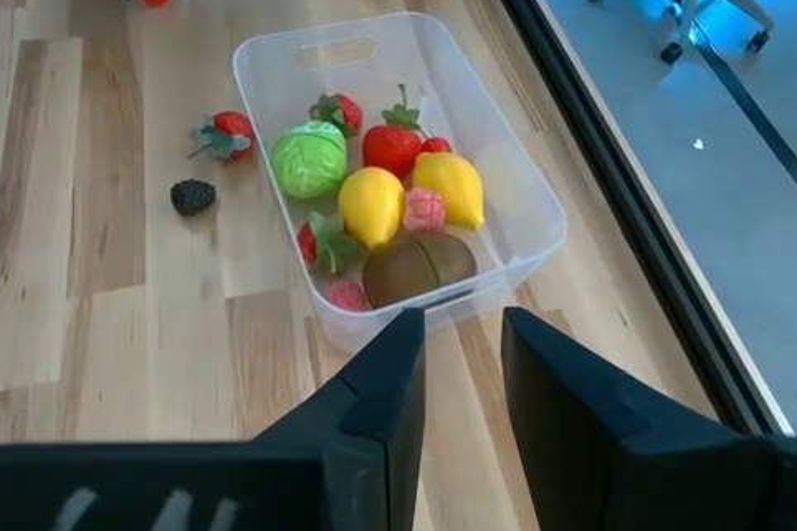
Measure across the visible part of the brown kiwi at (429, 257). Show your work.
Real span: about 6.5 cm
Endpoints: (362, 279), (468, 246)
Span in the image = sqrt((468 - 362)^2 + (279 - 246)^2) = 111 px
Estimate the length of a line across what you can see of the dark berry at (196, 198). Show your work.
Real span: about 2.6 cm
Endpoints: (171, 198), (215, 198)
Span in the image = 215 - 171 = 44 px
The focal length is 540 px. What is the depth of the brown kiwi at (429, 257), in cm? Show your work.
Distance from the camera = focal length * real span / span in the image = 540 * 6.5 / 111 = 31.6 cm
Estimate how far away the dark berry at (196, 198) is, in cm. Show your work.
Distance from the camera = focal length * real span / span in the image = 540 * 2.6 / 44 = 31.9 cm
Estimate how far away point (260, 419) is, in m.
0.29
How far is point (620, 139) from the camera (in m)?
0.41
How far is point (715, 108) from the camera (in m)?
1.74
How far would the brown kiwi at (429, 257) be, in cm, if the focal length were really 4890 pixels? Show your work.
Distance from the camera = focal length * real span / span in the image = 4890 * 6.5 / 111 = 286.4 cm
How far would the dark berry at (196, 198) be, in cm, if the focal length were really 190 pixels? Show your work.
Distance from the camera = focal length * real span / span in the image = 190 * 2.6 / 44 = 11.2 cm
